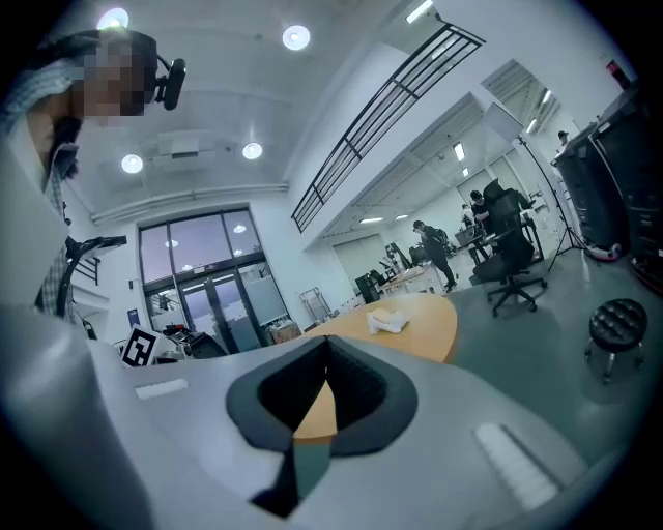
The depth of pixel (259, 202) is 4.33m.
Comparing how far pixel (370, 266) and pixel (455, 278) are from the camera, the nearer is pixel (455, 278).
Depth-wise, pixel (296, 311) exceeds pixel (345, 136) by 1.31m.
